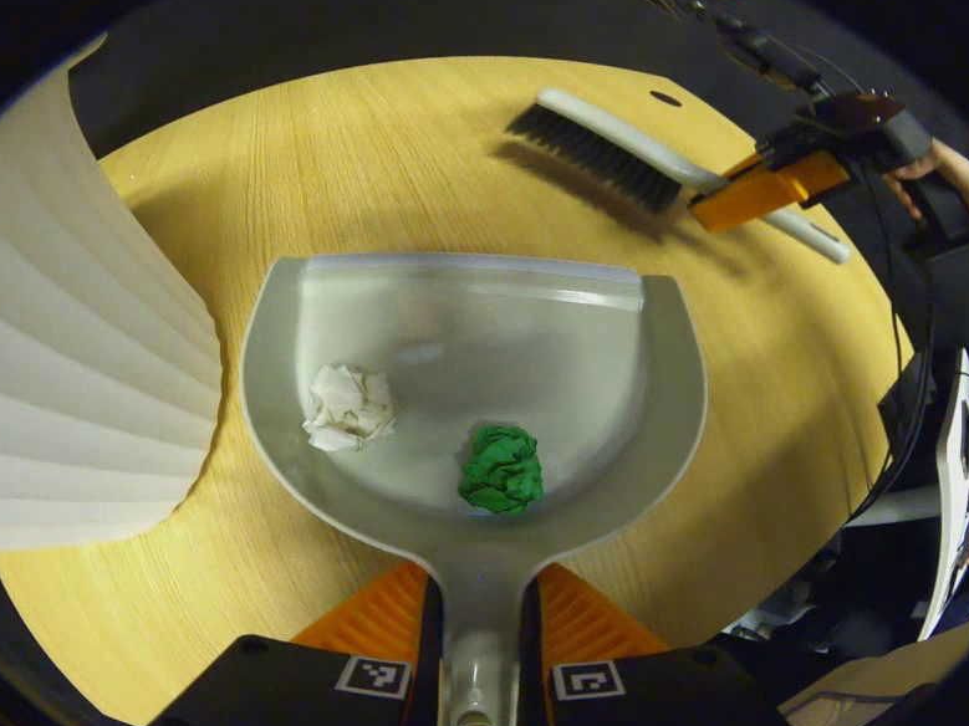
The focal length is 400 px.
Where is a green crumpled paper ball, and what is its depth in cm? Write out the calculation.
Position in the image: (501, 470)
Opposite edges: (462, 470), (541, 470)
Size in pixels = 541 − 462 = 79 px
True size ≈ 3.1 cm
Distance from the camera = focal length × true size ÷ size in pixels = 400 × 3.1 ÷ 79 = 15.7 cm
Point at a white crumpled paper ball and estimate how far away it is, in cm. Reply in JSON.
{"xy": [350, 404], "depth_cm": 15.3}
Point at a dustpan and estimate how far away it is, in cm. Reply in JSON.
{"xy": [478, 317], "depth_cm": 16.8}
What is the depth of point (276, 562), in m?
0.149
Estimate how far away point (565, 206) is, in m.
0.224
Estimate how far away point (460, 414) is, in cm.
16.5
